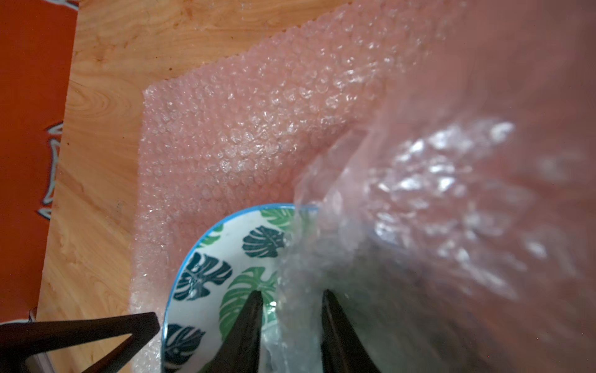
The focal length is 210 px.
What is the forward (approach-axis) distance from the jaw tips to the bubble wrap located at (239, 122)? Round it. I'd say 9 centimeters.
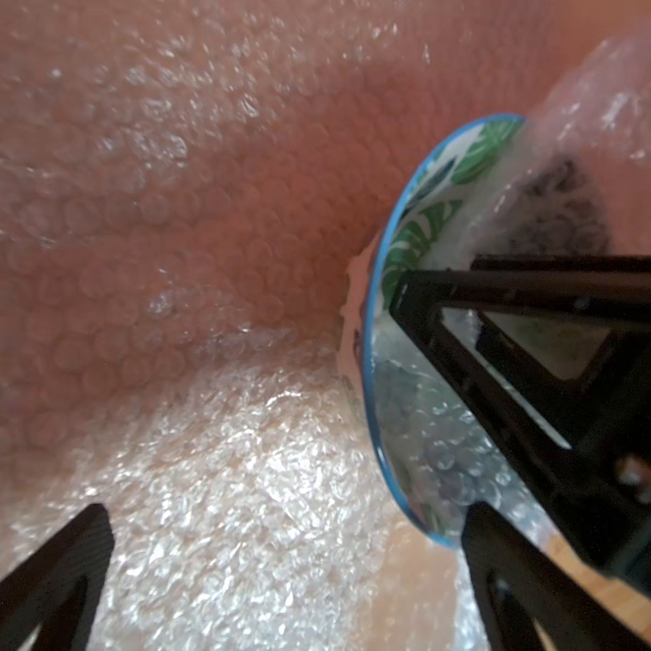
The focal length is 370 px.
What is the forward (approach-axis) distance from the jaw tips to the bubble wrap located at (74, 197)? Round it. I'd say 5 centimeters.
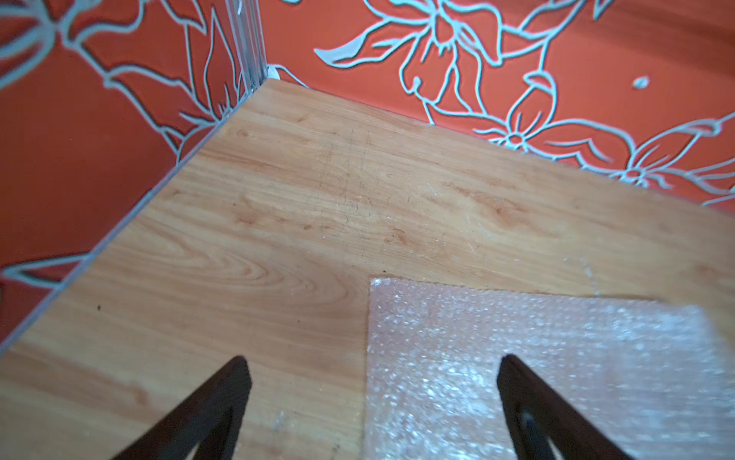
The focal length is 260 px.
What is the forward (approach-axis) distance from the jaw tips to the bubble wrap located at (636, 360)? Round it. I'd say 12 centimeters.
